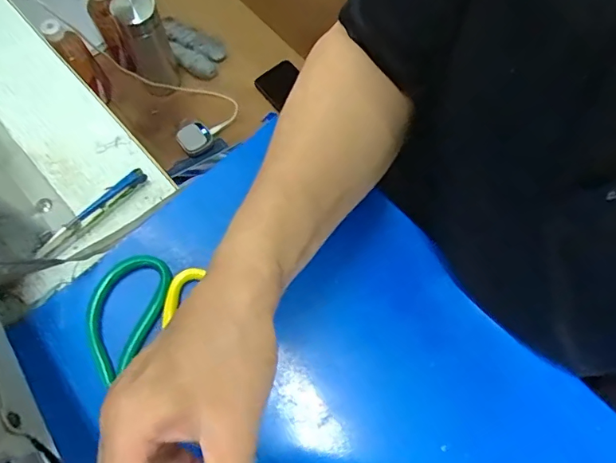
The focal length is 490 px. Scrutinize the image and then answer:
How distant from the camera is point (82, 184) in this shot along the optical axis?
433 mm

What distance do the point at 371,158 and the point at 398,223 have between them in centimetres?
9.6

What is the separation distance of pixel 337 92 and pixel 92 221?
24.2 cm

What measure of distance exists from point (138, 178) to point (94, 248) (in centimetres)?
7.4

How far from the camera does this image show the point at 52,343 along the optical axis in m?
0.359

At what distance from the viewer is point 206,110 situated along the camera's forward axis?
3.105ft

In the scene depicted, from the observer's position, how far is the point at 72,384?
35.4cm

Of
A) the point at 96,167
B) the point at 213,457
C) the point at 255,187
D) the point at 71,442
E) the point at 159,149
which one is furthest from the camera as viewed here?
the point at 159,149

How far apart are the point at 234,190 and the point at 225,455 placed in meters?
0.244

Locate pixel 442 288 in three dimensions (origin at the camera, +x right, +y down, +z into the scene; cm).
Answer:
(11.6, 4.9, 42.4)

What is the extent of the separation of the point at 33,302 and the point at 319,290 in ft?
0.765

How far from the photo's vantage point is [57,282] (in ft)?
1.313

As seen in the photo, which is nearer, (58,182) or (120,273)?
(120,273)

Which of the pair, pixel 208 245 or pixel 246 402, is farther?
pixel 208 245

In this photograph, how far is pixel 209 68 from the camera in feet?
3.091

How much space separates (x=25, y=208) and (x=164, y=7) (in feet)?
3.192

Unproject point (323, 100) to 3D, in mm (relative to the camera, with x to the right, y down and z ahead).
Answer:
(10, -84, 310)

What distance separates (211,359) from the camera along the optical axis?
0.226 meters

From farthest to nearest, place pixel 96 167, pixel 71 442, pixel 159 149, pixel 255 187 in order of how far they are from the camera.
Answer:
1. pixel 159 149
2. pixel 96 167
3. pixel 71 442
4. pixel 255 187

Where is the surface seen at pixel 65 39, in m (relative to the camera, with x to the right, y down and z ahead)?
(-0.379, -0.300, 0.743)

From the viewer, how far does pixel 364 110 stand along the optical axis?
12.62 inches

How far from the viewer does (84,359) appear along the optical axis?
0.365 metres

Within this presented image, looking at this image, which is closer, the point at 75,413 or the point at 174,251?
the point at 75,413
